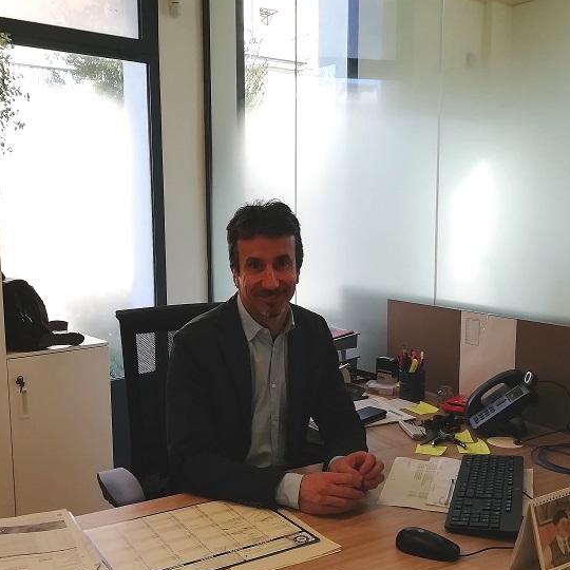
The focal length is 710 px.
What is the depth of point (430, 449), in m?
1.900
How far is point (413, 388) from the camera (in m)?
2.388
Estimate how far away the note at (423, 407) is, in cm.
225.1
